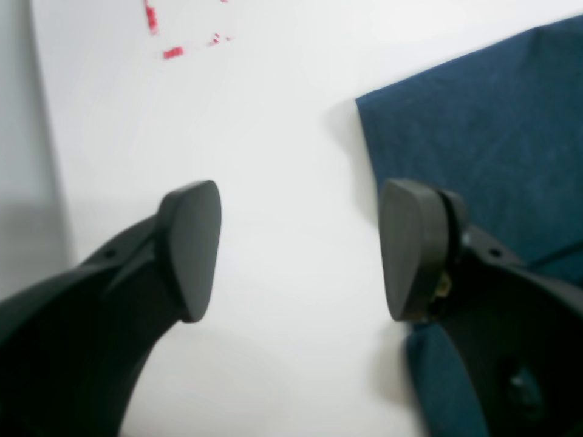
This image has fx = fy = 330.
Input: Which is farther away in this picture, the surface at (x=178, y=64) or the surface at (x=541, y=51)?
Output: The surface at (x=178, y=64).
Input: Which one is closer up, the surface at (x=562, y=38) or the surface at (x=81, y=321)?
Output: The surface at (x=81, y=321).
Input: Tell me the distance from the camera to the surface at (x=278, y=266).
Output: 27 centimetres.
